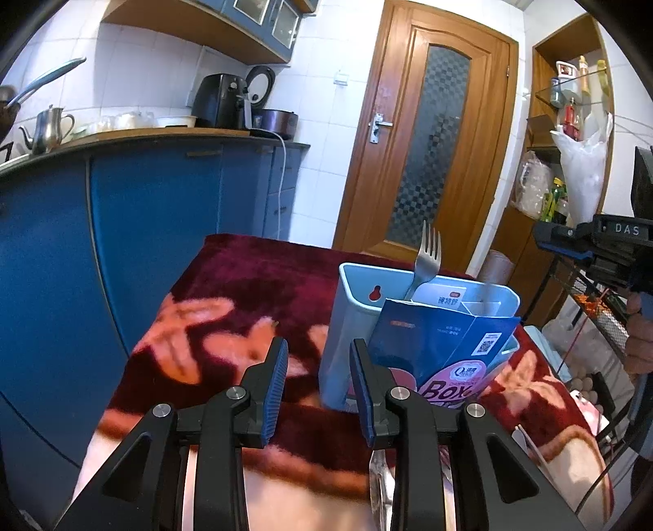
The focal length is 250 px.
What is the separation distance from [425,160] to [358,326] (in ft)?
4.48

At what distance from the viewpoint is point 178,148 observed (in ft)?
1.64

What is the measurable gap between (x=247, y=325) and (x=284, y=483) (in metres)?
0.17

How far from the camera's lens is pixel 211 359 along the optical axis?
0.22 meters

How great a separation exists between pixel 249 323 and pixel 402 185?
4.256 feet

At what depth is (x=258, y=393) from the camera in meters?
0.08

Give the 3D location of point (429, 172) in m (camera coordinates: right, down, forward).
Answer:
(0.606, -0.595, 1.222)

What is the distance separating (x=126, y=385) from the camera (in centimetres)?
15.7

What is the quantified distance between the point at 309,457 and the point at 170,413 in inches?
5.16

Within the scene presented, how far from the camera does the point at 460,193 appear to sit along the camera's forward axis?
1.22 meters

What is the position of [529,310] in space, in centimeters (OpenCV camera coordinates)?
(54.4, 8.0, 48.8)

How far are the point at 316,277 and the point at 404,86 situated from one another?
131.3cm

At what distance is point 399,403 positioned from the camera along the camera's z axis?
0.226 feet

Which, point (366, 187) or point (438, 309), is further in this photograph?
point (366, 187)

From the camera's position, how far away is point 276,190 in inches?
46.49

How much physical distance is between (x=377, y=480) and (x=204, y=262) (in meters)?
0.35

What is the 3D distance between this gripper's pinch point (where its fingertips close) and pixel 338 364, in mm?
53

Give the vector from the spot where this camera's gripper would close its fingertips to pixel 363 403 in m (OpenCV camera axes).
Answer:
(0.015, 0.007, -0.053)

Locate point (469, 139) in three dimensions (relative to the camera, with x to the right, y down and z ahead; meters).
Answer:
(0.828, -0.776, 1.064)

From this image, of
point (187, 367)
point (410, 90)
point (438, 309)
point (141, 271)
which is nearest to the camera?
point (438, 309)

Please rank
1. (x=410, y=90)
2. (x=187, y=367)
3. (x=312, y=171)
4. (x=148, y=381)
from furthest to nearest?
(x=312, y=171) → (x=410, y=90) → (x=187, y=367) → (x=148, y=381)

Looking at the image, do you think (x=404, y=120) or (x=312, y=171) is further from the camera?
(x=312, y=171)

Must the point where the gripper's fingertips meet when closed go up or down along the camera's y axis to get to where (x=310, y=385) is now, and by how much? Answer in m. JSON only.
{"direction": "down", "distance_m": 0.065}

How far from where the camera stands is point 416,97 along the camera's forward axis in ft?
3.40

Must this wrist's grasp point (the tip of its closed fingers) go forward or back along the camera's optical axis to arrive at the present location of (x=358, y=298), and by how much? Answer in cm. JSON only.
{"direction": "forward", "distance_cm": 7.6}

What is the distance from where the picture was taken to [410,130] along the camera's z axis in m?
1.14
